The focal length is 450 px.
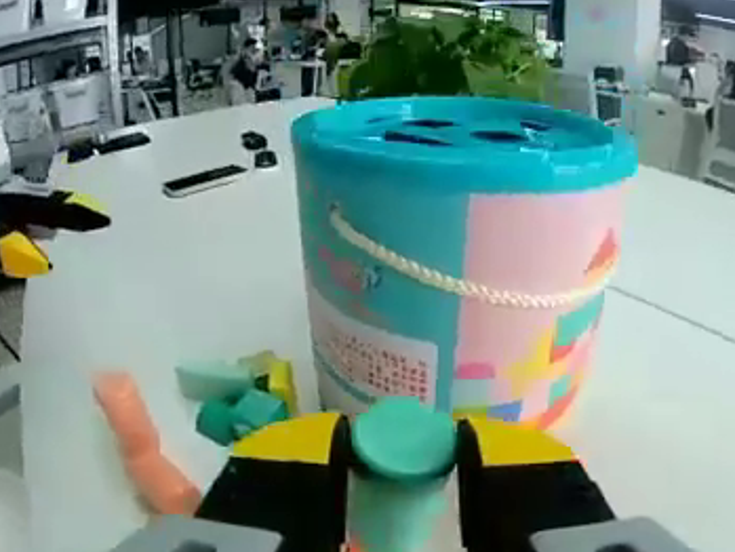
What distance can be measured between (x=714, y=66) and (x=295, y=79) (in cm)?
592.1

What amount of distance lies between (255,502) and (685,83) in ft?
18.428

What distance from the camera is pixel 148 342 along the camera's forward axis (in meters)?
0.381

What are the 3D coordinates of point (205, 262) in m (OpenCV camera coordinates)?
(-0.200, -0.013, 0.521)

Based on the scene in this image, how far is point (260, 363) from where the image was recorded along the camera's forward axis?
0.330m

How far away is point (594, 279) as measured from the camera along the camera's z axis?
0.195 metres

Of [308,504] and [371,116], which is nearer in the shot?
[308,504]

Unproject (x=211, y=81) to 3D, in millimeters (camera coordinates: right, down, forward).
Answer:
(-2464, -2949, 6075)

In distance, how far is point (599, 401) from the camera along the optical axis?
0.306 meters

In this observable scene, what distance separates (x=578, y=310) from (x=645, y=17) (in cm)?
579.1

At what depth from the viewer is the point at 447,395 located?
217 mm

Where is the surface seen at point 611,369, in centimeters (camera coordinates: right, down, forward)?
(20.9, 8.7, 33.6)

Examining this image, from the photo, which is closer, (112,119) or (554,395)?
(554,395)

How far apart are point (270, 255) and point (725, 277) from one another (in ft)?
1.957

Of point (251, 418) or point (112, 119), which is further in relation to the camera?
point (112, 119)

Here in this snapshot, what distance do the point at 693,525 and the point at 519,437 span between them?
23.5 centimetres

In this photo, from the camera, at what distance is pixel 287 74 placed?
20.239ft

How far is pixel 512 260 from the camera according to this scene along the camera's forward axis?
175 millimetres

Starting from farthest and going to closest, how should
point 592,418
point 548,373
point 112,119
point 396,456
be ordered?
point 112,119 → point 592,418 → point 548,373 → point 396,456

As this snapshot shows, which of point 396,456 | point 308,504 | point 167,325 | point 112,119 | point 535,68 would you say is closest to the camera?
point 308,504

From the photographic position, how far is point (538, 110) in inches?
11.31

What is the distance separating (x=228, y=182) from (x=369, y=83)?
0.336 m

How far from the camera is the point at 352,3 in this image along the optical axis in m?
5.264
